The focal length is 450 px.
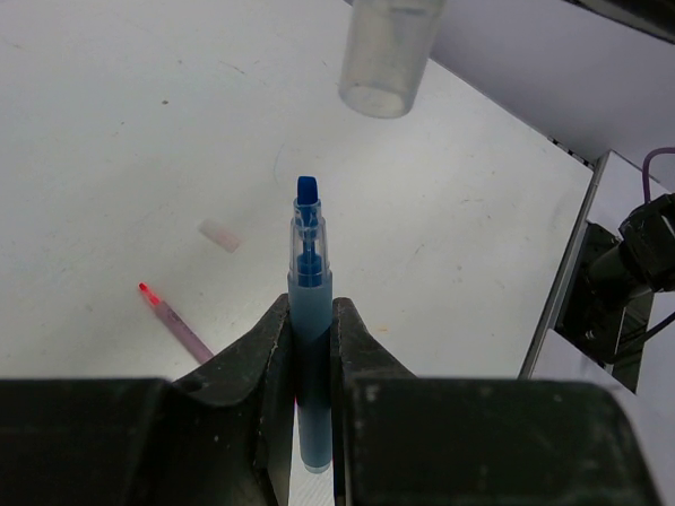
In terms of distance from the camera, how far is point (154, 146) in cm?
45.8

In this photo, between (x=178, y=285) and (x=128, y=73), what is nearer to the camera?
(x=178, y=285)

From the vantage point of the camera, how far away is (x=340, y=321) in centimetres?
11.7

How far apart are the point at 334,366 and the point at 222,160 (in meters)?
0.422

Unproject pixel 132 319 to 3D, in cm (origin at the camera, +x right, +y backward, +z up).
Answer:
(-16.9, -36.3, -5.5)

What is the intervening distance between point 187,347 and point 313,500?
6.16 inches

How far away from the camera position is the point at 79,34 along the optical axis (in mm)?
505

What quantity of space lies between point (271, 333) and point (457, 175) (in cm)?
51.8

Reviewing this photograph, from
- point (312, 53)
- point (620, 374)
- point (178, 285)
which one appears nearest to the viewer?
point (178, 285)

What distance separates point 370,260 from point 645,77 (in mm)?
502

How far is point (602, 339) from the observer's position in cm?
50.2

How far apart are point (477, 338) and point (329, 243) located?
0.597 feet

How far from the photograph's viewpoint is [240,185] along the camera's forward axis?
1.527ft

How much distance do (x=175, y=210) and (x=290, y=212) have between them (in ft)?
0.373

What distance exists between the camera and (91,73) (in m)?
0.480

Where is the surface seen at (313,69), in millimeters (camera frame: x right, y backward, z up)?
(-32, -602, 249)

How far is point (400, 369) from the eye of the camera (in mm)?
86

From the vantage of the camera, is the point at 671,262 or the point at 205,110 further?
the point at 205,110

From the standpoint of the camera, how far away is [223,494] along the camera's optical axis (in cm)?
6.0

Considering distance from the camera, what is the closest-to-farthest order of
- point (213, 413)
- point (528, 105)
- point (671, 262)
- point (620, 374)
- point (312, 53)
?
1. point (213, 413)
2. point (671, 262)
3. point (620, 374)
4. point (312, 53)
5. point (528, 105)

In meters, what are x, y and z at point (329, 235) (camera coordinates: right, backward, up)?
(-0.008, -0.468, 0.018)

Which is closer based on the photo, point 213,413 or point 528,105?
point 213,413

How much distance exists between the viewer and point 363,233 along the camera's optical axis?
48.3 centimetres
